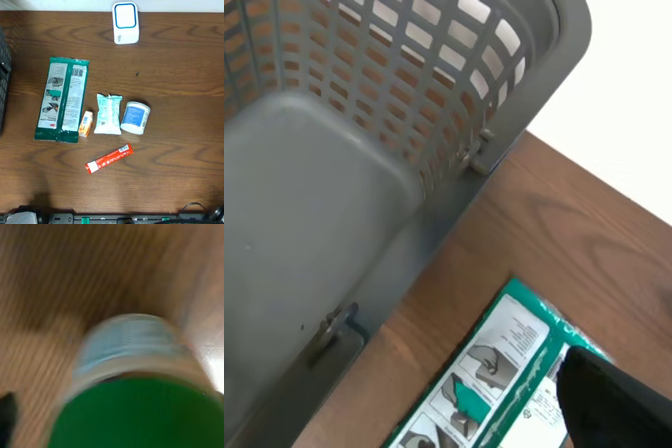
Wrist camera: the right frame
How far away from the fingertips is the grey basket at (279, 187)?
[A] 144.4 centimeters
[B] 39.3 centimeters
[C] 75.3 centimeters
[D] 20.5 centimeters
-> B
